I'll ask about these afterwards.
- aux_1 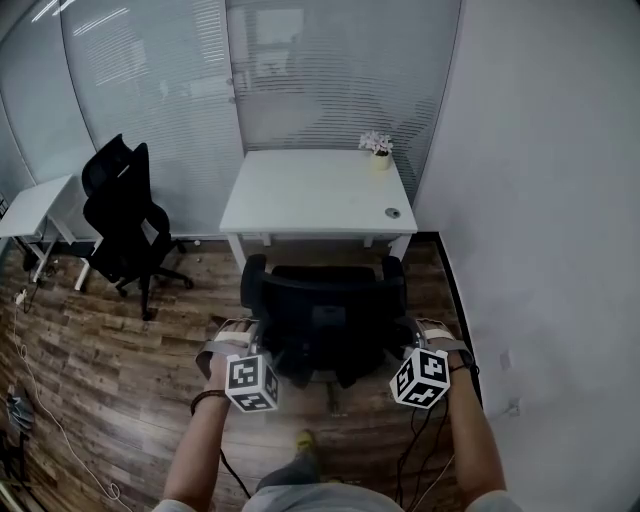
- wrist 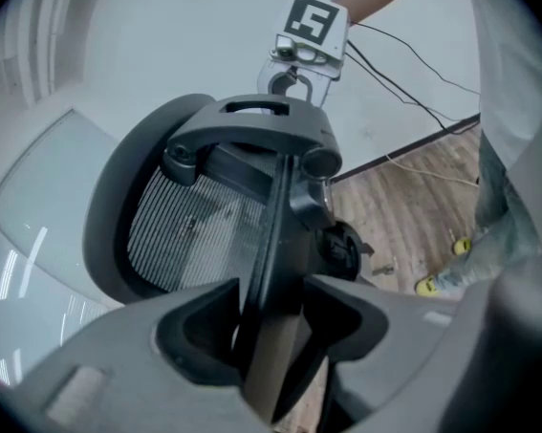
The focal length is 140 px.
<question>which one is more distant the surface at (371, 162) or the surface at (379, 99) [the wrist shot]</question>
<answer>the surface at (371, 162)</answer>
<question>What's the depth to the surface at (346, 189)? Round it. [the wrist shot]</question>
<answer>47 in</answer>
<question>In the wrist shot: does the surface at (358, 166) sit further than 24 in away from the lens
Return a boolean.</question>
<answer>true</answer>
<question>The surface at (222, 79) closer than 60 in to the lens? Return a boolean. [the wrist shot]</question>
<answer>true</answer>
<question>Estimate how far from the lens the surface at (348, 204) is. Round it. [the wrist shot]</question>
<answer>45 in</answer>
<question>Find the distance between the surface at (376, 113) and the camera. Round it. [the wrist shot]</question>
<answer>29 in</answer>
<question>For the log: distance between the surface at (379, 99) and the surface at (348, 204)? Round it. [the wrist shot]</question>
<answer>32 in</answer>
